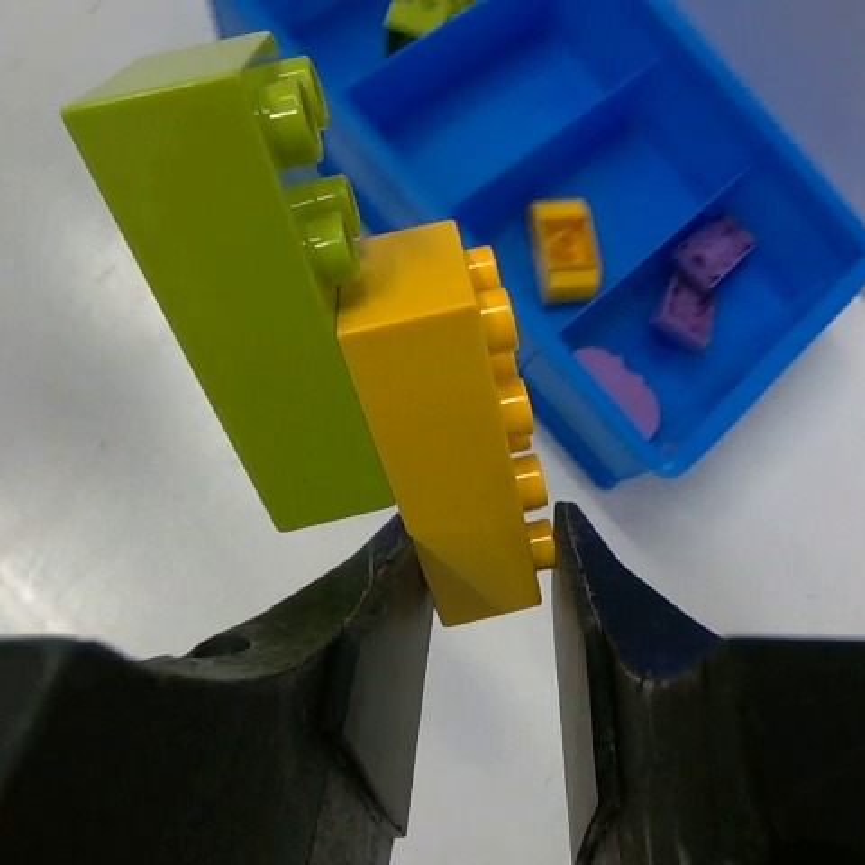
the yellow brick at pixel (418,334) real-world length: 7.0 centimeters
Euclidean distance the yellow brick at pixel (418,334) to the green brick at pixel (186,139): 3.5 centimeters
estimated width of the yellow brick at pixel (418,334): 2.4 centimeters
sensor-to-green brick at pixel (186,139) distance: 7.7 centimeters
